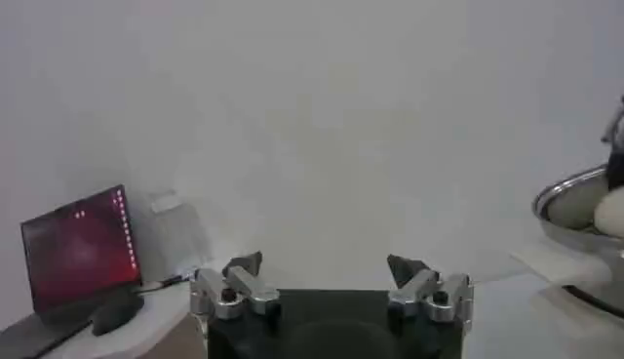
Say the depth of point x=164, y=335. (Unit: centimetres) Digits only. 47.8
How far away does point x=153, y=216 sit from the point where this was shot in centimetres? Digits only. 74.5
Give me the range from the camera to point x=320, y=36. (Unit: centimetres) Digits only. 66.2
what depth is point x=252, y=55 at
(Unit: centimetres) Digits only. 70.1
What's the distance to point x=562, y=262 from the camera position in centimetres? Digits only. 29.5
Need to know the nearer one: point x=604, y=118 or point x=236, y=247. point x=604, y=118
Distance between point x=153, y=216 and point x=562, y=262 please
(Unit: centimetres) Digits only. 74.8
